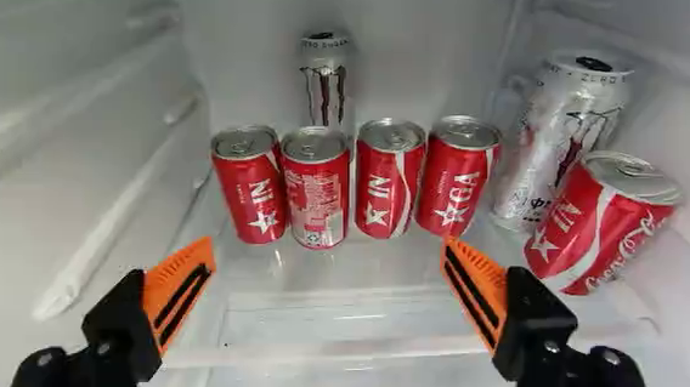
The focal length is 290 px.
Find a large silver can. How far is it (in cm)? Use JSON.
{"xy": [578, 96], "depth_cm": 19.8}
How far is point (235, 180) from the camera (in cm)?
23.3
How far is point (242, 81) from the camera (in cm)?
36.0
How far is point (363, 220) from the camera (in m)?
0.272
